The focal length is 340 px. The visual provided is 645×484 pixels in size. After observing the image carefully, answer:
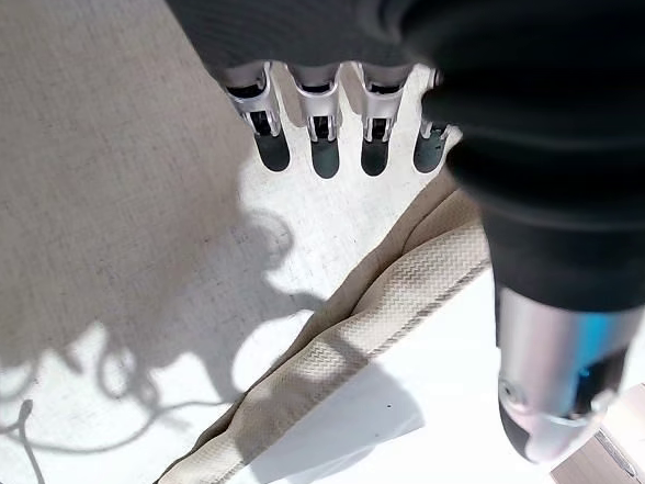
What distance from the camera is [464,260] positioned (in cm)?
20.9

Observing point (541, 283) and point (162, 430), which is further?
point (162, 430)

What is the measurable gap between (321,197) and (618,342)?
0.647ft

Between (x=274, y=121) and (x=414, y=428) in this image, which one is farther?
(x=414, y=428)

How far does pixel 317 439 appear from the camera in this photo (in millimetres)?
245

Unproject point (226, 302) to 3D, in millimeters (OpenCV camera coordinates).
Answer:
(-68, 43, 241)

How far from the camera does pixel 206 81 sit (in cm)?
23.0

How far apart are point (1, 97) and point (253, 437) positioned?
27.0 centimetres

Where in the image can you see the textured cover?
(103, 145)

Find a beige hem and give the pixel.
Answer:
[355, 319]

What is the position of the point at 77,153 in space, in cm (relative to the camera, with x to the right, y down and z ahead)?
(-15.1, -5.5, 22.0)

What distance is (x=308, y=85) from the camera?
133 mm

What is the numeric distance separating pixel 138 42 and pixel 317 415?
270mm

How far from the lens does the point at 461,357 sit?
0.770 feet

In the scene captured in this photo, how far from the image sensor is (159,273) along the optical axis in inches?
9.13

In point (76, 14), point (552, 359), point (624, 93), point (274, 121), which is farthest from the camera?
point (76, 14)

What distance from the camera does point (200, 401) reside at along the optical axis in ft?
0.835

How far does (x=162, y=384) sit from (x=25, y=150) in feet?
0.567

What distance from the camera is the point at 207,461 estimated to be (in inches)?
9.99
